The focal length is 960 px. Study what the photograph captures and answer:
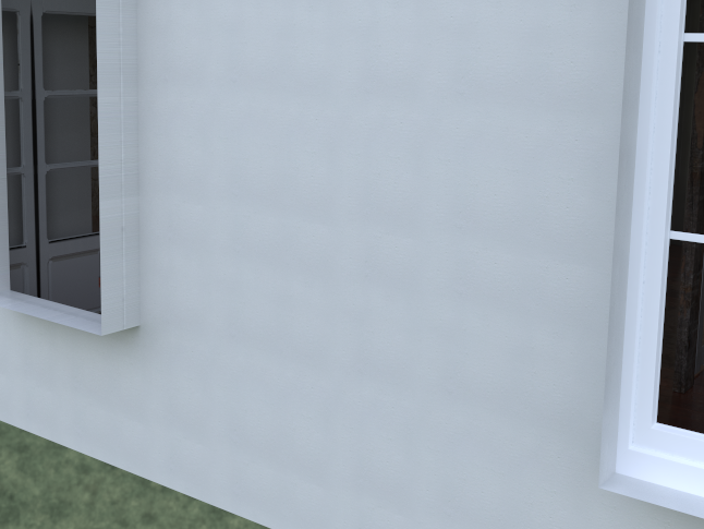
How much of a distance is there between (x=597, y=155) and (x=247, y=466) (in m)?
1.98

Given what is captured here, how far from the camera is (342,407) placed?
3648 mm

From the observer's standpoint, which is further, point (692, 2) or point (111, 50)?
point (692, 2)

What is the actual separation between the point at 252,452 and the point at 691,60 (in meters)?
7.24

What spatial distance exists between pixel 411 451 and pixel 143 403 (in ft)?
4.66

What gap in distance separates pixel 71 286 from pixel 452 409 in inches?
132

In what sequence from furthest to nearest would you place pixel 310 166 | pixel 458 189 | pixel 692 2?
pixel 692 2 > pixel 310 166 > pixel 458 189

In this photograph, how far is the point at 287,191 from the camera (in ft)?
11.9

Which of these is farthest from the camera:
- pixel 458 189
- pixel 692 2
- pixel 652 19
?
pixel 692 2

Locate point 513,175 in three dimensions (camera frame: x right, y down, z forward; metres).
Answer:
(0.52, -0.29, 3.05)

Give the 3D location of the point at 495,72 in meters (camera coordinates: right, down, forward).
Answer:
(0.46, -0.61, 3.03)

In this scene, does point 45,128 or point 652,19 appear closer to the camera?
point 652,19

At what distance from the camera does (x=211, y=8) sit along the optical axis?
3725mm

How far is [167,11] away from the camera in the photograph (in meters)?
3.88

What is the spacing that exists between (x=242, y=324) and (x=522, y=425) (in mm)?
1255

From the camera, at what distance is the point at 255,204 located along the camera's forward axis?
375 centimetres

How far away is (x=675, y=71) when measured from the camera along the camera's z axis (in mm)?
2571

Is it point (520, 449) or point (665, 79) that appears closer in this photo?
point (665, 79)

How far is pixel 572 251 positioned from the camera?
117 inches

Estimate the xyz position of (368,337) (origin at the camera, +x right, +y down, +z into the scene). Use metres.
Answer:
(0.06, 0.26, 3.52)

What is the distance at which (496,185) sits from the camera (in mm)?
3100

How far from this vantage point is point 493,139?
10.1 feet

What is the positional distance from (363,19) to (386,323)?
3.53 feet
